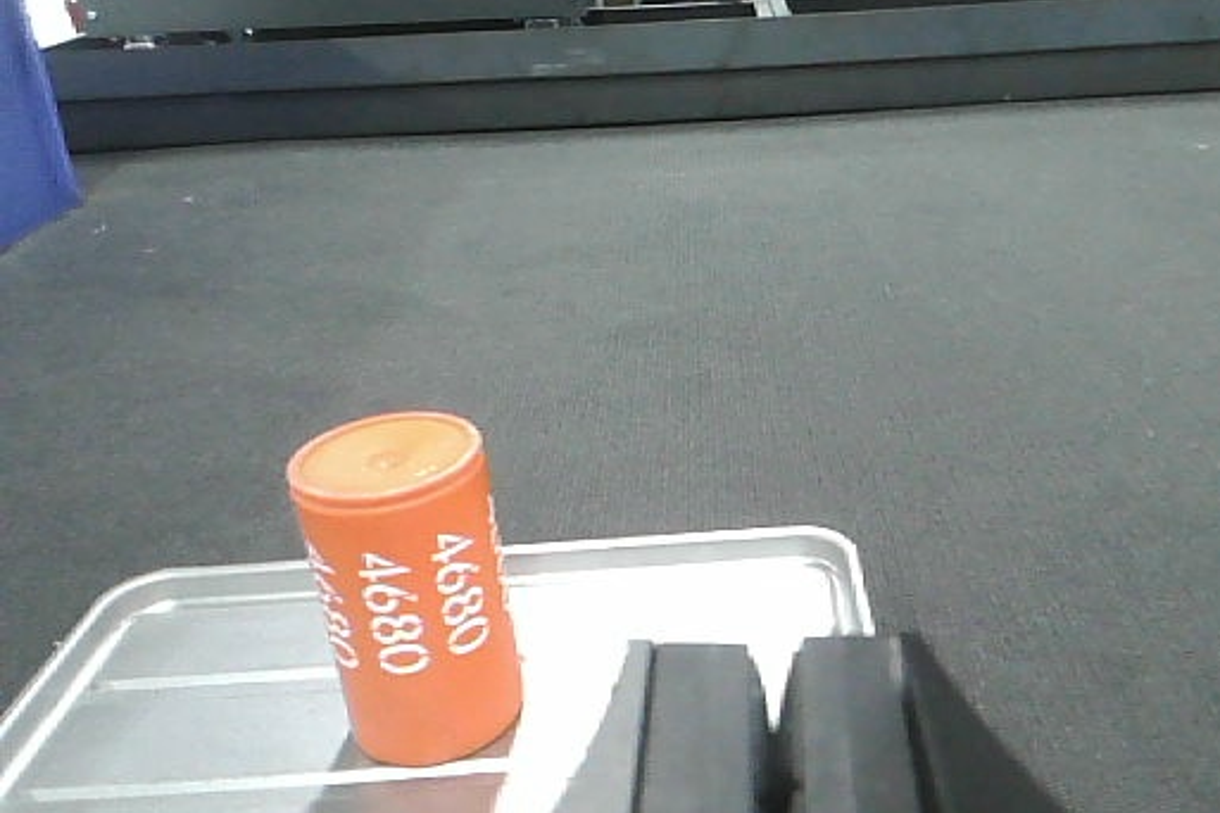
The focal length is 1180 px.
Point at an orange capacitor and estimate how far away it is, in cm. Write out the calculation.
Position in the image: (407, 590)
Edge pixels: (372, 416), (462, 756)
Size in pixels = √((462 − 372)² + (756 − 416)²) = 352 px
True size ≈ 9.1 cm
Distance from the camera = focal length × true size / size in pixels = 1180 × 9.1 / 352 = 30.5 cm
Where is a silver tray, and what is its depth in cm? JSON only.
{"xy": [690, 576], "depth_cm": 37.6}
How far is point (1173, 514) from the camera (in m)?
0.396
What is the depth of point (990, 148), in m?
0.836
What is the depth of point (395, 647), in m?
0.287
